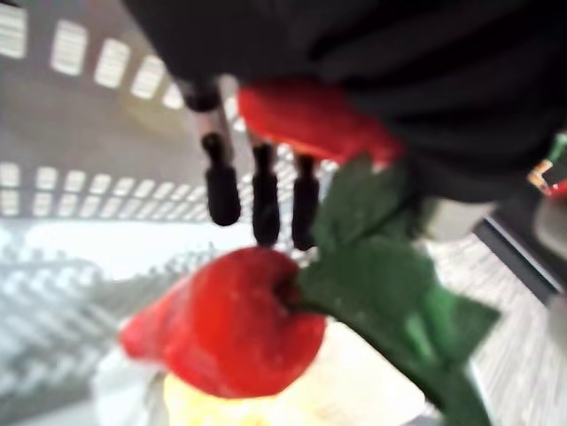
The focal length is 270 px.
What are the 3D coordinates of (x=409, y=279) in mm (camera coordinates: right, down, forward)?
(32, 16, 72)

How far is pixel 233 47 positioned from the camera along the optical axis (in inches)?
2.40

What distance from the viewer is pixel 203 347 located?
87mm

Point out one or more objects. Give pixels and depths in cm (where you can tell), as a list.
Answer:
- pale yellow vegetable (292, 400)
- carrot (222, 327): 8.6 cm

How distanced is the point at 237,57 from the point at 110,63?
161 mm

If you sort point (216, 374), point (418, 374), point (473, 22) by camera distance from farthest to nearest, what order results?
1. point (216, 374)
2. point (418, 374)
3. point (473, 22)

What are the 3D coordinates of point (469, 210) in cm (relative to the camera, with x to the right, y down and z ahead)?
(4.9, -0.3, 7.4)

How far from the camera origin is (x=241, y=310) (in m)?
0.088

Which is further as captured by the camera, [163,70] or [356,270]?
[163,70]

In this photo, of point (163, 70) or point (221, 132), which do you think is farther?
point (163, 70)

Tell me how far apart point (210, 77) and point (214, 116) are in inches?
1.07

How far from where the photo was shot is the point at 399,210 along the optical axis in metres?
0.078

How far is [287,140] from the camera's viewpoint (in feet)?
0.278

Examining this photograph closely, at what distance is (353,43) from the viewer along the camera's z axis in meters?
0.048

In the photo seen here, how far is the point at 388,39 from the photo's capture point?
4.5 centimetres

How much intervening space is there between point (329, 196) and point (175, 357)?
7.6 cm

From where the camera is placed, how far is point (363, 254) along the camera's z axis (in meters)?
0.079

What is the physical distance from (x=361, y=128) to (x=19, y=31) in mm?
195
